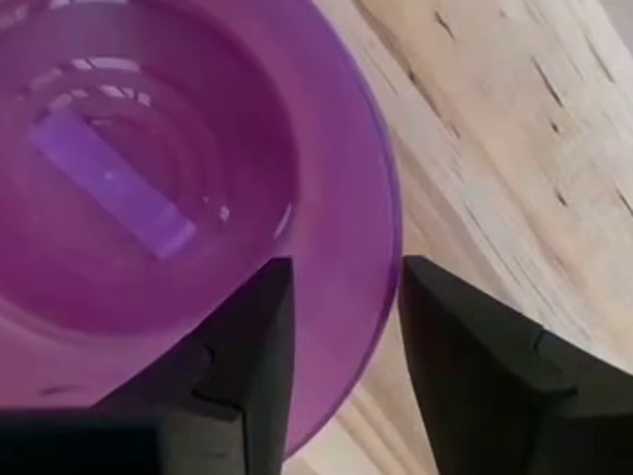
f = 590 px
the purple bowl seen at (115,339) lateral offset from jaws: Left 5.9 cm.
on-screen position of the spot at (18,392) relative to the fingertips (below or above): Below.
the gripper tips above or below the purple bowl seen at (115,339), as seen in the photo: Above.
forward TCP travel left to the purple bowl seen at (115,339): 3.7 cm.
